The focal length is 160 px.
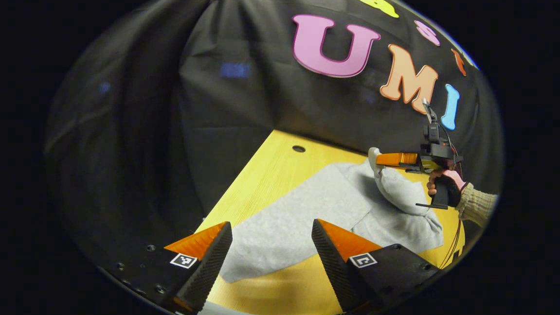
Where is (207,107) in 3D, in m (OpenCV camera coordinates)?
(-0.278, -0.221, 0.523)

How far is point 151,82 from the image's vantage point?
30.1cm

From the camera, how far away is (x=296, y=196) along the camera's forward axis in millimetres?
351

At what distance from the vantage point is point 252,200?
0.328m

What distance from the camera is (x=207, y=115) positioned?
541mm

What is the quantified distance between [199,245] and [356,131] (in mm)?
653

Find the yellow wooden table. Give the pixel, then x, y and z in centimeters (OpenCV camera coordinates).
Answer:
(272, 174), at (-2.0, 5.2, 42.2)

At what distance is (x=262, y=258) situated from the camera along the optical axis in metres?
0.208

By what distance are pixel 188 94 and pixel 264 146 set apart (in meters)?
0.377

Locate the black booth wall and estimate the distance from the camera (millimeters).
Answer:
(233, 76), 492 millimeters

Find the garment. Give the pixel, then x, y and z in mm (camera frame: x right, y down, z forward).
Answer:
(296, 212), at (36, 132, 308)

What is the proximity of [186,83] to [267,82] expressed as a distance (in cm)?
31.6

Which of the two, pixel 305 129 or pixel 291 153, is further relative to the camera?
pixel 305 129

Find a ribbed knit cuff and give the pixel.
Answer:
[476, 205]

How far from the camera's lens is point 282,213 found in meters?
0.301

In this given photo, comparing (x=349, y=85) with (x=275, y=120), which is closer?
(x=349, y=85)

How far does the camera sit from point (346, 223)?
296mm

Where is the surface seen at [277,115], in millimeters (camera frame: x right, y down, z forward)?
(-9, -198, 622)

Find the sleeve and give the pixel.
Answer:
(401,191)

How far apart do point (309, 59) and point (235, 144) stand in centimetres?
49.1

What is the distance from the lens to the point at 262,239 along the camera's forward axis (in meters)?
0.240

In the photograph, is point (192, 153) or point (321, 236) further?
point (192, 153)
